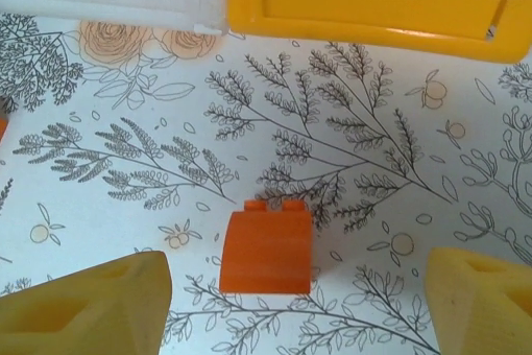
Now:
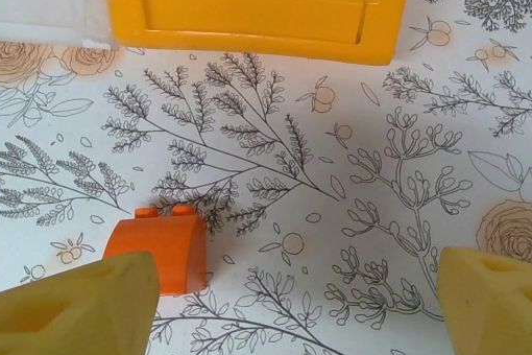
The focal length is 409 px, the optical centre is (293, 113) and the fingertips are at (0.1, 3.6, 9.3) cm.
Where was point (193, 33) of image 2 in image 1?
[311, 22]
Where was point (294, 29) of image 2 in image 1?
[421, 22]
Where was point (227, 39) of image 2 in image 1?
[346, 29]
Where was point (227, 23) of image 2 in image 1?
[348, 13]
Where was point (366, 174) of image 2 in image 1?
[480, 177]
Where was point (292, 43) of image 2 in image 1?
[416, 37]
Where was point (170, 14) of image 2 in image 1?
[289, 1]
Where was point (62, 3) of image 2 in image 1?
out of view
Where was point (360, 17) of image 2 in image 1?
[495, 11]
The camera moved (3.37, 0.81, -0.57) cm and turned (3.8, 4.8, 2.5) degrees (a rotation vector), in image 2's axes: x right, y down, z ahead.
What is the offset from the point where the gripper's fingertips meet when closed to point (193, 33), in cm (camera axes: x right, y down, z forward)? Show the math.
Match in image 1: (311, 22)
Lens distortion: small
With the camera's turn undone = (311, 22) rotated by (-3.8, -4.8, -2.5) degrees = (273, 50)
Shift in x = 273 − 193 = 80 px
Pixels from centre = 273 − 293 = -20 px
Depth = (focal length × move right − pixels from centre × move ahead) ÷ shift = (409 × 3.37 − (-20) × (-0.57)) ÷ 80 = (1378.33 − 11.4) ÷ 80 = 1366.93 ÷ 80 = 17.1 cm
Right of the camera = (x − centre x) × depth ÷ focal length = (193 − 293) × 17.1 ÷ 409 = -4.2 cm
Down from the camera = (y − centre y) × depth ÷ focal length = (33 − 113) × 17.1 ÷ 409 = -3.3 cm
Offset = (right, down, depth) − fingertips = (-4.2, -3.3, 17.1) − (0.1, 3.6, 9.3) = (-4.3, -6.9, 7.8) cm
Would closing now pinch that exact spot? no
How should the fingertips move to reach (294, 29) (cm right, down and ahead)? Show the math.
Match in image 1: (421, 22)
Lens distortion: small
With the camera's turn undone = (421, 22) rotated by (-3.8, -4.8, -2.5) degrees = (380, 47)
Shift in x = 380 − 294 = 86 px
Pixels from centre = 380 − 293 = 87 px
Depth = (focal length × move right − pixels from centre × move ahead) ÷ shift = (409 × 3.37 − 87 × (-0.57)) ÷ 86 = (1378.33 − (-49.59)) ÷ 86 = 1427.92 ÷ 86 = 16.6 cm
Right of the camera = (x − centre x) × depth ÷ focal length = (294 − 293) × 16.6 ÷ 409 = 0.0 cm
Down from the camera = (y − centre y) × depth ÷ focal length = (29 − 113) × 16.6 ÷ 409 = -3.4 cm
Offset = (right, down, depth) − fingertips = (0.0, -3.4, 16.6) − (0.1, 3.6, 9.3) = (-0.1, -7.0, 7.3) cm
Would closing now pinch that exact spot? no
